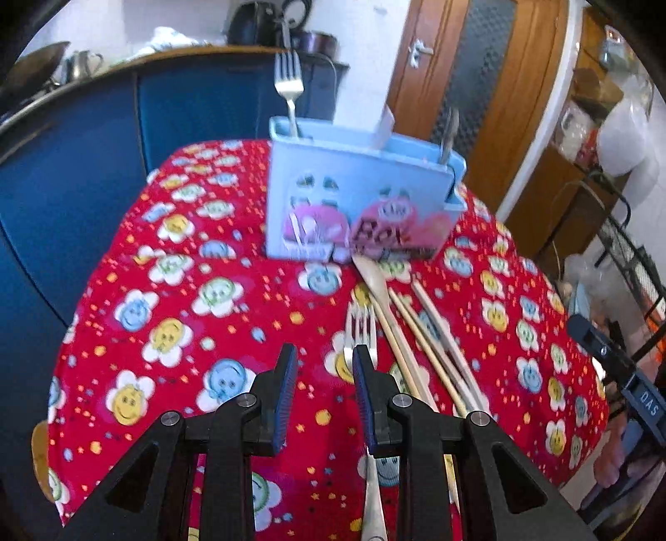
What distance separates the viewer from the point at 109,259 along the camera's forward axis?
0.185 m

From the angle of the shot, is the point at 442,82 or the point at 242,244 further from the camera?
the point at 442,82

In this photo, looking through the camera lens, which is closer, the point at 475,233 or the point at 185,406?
the point at 185,406

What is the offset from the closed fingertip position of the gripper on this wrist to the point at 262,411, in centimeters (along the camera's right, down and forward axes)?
(-2.2, 0.7, -5.4)

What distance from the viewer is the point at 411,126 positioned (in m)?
1.181

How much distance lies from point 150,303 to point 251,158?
0.293 m

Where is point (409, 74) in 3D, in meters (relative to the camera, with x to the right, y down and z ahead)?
(0.438, -1.119, 0.972)

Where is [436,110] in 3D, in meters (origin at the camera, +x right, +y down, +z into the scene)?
(0.589, -0.949, 1.064)

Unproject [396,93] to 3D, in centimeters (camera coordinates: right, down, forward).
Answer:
(37.5, -104.6, 108.3)

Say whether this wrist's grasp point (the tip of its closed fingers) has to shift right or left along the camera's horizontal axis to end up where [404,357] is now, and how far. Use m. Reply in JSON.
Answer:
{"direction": "right", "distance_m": 0.055}

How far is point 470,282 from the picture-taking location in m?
0.248

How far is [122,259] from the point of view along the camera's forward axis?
0.188 metres

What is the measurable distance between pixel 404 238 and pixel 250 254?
0.149m

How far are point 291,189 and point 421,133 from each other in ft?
4.576

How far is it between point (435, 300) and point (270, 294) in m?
0.143

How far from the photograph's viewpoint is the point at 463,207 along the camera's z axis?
8.65 inches

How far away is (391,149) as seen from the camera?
0.715 ft

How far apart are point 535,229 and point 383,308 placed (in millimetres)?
1319

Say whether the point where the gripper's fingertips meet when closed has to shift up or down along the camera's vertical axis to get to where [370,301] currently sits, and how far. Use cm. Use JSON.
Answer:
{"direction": "up", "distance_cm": 2.1}

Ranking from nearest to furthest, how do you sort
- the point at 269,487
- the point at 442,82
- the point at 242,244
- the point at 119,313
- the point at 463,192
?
1. the point at 269,487
2. the point at 119,313
3. the point at 242,244
4. the point at 463,192
5. the point at 442,82

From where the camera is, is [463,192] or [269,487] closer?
[269,487]

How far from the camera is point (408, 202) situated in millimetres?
196

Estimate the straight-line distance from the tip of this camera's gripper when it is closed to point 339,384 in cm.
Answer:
4.3

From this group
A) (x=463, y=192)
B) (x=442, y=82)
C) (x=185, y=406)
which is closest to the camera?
(x=185, y=406)

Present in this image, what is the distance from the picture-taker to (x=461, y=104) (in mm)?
986

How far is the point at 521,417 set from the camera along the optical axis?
147mm

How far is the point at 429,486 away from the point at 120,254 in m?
0.296
